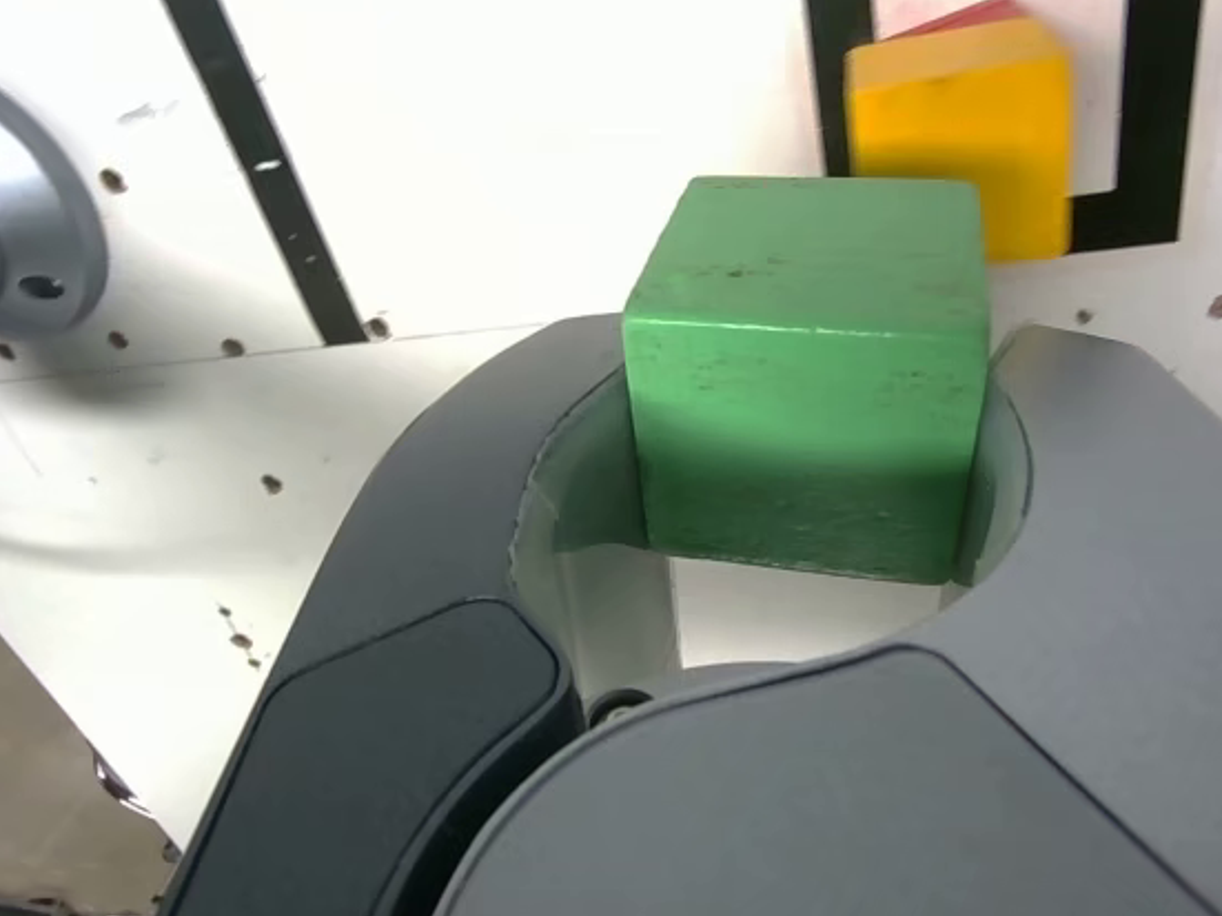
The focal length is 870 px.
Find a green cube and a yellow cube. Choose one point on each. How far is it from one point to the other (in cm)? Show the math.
Green cube: pixel (810, 369), depth ≈ 9.6 cm
Yellow cube: pixel (963, 138), depth ≈ 16.8 cm
Gap in the image plane ≈ 6.4 cm
Depth gap = 16.8 − 9.6 = 7.2 cm
Total distance = √(gap in the image plane² + depth gap²) = √(6.4² + 7.2²) = 9.6 cm
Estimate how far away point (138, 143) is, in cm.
29.1
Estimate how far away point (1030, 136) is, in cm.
16.6
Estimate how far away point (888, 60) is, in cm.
17.9
